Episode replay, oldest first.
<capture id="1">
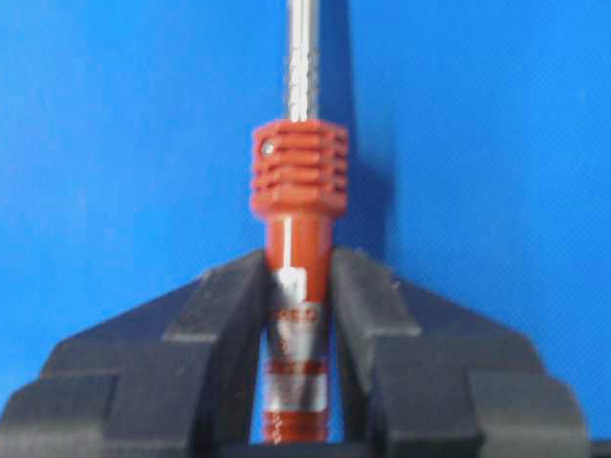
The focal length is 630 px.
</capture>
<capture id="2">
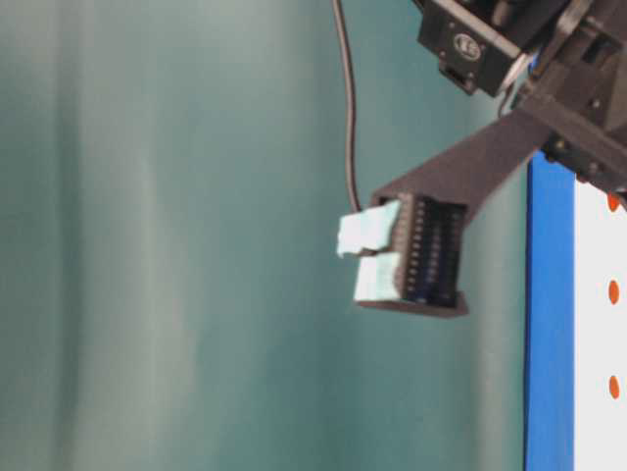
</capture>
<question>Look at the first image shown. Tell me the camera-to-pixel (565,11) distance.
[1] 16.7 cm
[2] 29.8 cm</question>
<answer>1</answer>
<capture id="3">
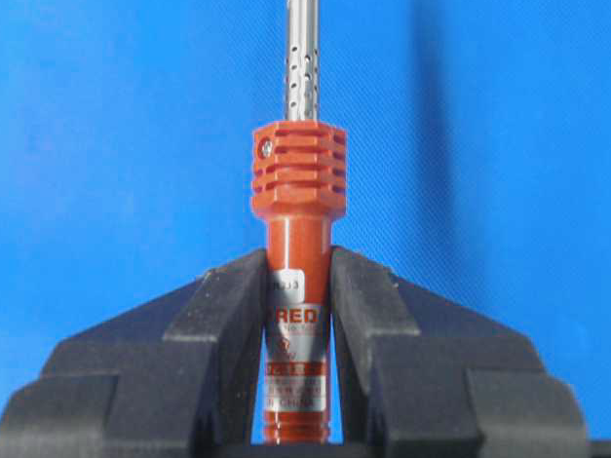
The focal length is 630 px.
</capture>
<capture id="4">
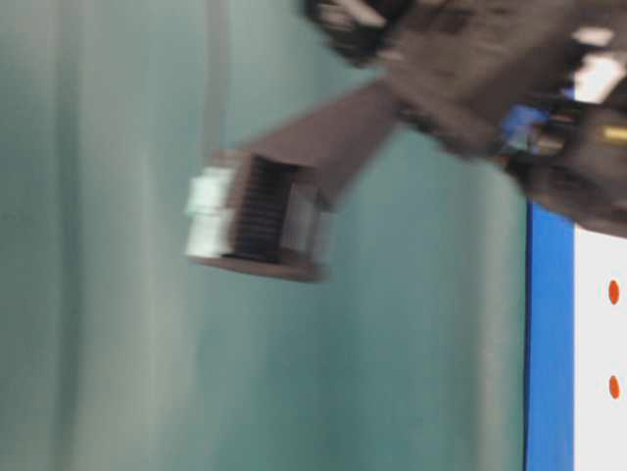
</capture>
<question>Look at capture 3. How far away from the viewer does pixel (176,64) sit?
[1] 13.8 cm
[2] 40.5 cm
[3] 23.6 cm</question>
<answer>3</answer>
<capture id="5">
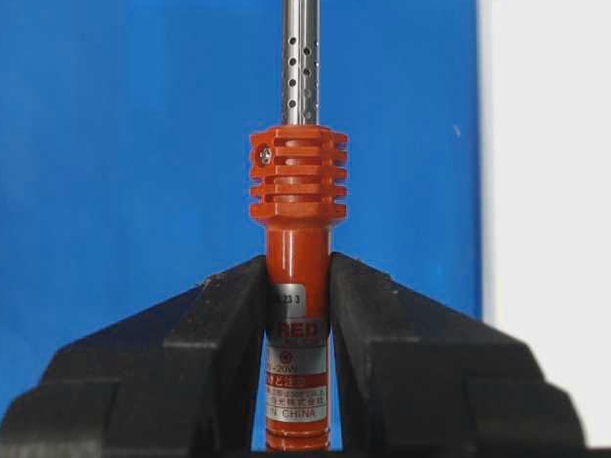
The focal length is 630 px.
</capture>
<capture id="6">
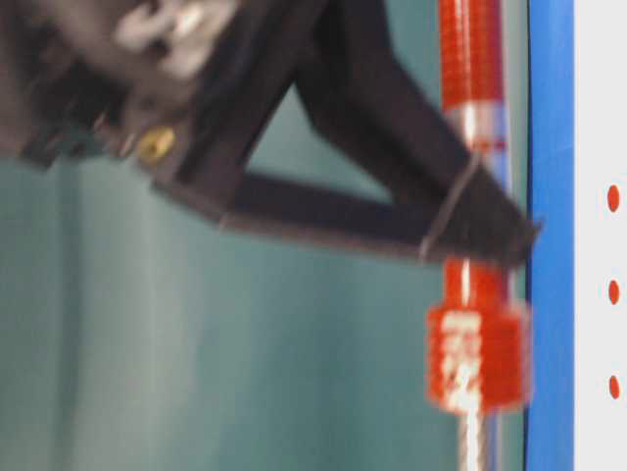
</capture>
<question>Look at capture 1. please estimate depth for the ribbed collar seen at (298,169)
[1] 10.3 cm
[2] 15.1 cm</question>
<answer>2</answer>
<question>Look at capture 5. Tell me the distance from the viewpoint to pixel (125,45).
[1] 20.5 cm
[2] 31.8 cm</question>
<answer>2</answer>
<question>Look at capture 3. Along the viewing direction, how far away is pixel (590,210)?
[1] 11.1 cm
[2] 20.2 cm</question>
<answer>2</answer>
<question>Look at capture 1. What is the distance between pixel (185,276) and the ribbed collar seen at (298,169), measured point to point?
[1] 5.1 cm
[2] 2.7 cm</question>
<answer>1</answer>
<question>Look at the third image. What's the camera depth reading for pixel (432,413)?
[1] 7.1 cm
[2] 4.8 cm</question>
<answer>1</answer>
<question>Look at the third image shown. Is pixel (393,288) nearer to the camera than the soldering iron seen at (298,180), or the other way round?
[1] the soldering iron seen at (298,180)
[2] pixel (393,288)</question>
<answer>2</answer>
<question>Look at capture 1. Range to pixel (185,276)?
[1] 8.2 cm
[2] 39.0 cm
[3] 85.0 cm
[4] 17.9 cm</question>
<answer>4</answer>
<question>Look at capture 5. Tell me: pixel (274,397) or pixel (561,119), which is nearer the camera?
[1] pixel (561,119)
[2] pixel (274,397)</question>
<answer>2</answer>
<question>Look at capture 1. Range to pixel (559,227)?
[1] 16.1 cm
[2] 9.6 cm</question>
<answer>1</answer>
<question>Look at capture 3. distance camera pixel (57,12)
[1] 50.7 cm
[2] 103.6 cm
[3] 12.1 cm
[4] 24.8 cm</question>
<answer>4</answer>
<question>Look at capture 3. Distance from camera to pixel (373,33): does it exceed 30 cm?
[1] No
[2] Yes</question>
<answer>1</answer>
